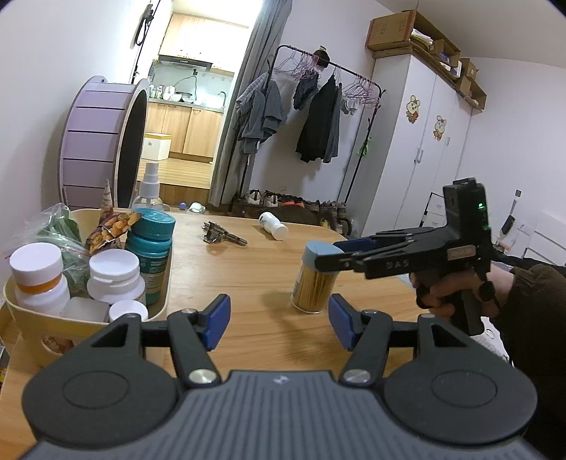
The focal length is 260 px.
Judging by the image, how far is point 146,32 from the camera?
161.5 cm

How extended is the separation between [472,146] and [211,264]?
10.208ft

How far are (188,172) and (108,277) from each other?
8.870ft

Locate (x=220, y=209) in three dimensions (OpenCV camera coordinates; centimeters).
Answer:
(-51.0, -23.6, 219.4)

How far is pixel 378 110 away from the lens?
209.9 cm

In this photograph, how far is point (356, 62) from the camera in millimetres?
2069

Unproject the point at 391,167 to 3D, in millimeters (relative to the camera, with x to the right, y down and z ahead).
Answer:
(964, -601, 2093)

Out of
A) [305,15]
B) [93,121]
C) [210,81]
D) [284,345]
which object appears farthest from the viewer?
[210,81]

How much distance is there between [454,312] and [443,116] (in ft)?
8.73

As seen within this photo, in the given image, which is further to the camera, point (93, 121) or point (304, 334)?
point (93, 121)

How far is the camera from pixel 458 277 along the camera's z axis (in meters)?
0.23

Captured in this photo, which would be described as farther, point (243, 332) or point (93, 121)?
point (93, 121)

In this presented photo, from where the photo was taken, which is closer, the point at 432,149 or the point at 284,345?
the point at 284,345

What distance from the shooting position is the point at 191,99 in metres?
3.37

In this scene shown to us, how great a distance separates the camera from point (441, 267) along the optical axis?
241mm

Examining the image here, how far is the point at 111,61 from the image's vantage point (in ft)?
4.03

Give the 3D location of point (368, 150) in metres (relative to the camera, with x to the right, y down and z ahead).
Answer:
(0.805, -0.791, 2.216)

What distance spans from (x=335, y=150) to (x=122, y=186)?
154.5 cm

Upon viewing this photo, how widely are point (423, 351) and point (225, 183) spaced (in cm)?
211.4

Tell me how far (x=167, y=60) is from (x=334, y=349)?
4.06m

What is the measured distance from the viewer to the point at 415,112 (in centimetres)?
194.0

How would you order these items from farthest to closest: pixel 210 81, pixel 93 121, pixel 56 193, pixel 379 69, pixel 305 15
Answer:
pixel 210 81, pixel 379 69, pixel 305 15, pixel 56 193, pixel 93 121

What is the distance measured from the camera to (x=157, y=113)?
2.98 meters
